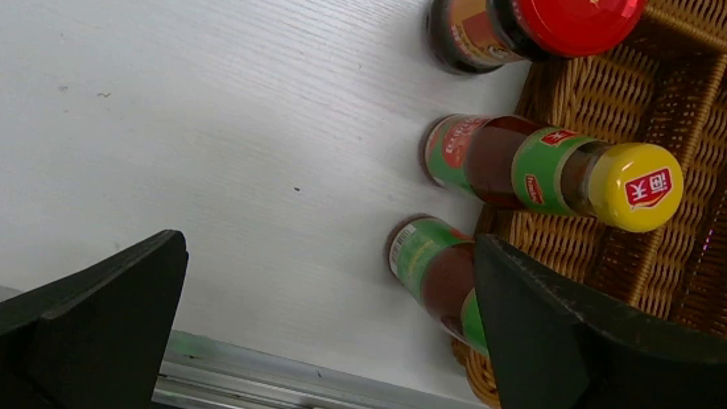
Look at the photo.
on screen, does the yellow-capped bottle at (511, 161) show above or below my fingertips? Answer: In the photo, the yellow-capped bottle at (511, 161) is above the fingertips.
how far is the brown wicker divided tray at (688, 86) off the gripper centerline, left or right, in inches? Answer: Close to 9.5 inches to the right.
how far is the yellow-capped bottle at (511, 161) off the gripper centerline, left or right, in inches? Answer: Close to 3.3 inches to the right.
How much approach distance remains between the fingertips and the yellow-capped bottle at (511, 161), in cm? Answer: Estimated 8.5 centimeters.
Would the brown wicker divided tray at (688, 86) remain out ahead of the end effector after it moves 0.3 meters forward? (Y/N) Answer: N
